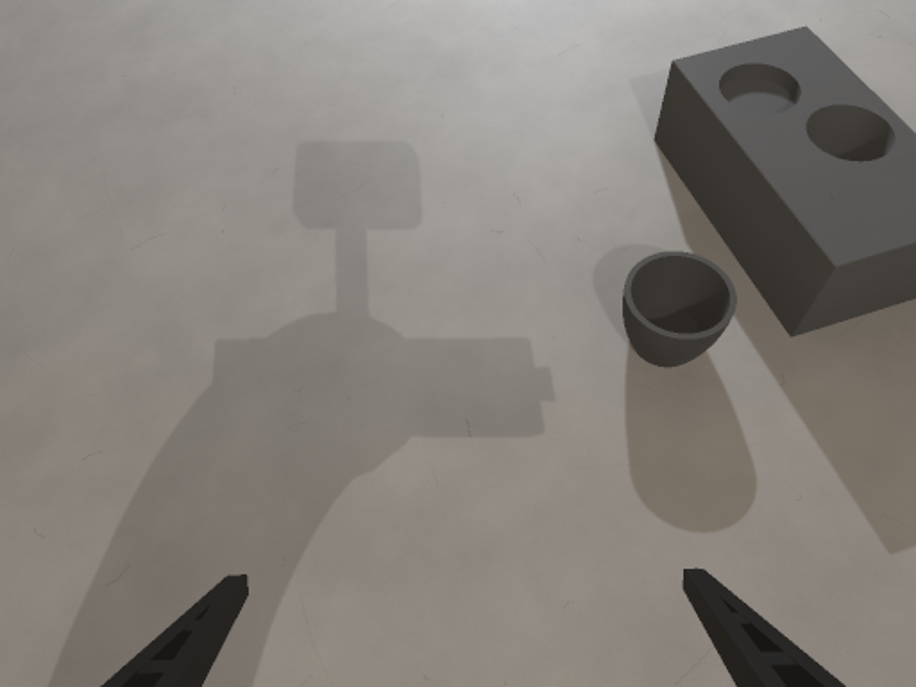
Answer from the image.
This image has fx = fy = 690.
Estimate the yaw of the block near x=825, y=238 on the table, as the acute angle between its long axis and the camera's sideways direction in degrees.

73

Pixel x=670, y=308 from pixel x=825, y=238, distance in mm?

76

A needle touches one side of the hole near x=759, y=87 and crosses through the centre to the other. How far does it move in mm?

41

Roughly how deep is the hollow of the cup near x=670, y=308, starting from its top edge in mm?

32

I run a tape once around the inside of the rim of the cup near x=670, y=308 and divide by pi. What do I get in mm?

44

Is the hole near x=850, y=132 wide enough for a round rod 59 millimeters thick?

Nope

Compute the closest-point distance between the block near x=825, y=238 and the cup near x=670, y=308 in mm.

34

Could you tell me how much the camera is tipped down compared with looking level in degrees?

57

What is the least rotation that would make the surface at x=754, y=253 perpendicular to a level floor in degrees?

0

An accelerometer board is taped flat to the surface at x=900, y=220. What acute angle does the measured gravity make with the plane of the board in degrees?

90

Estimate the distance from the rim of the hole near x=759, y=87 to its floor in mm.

9

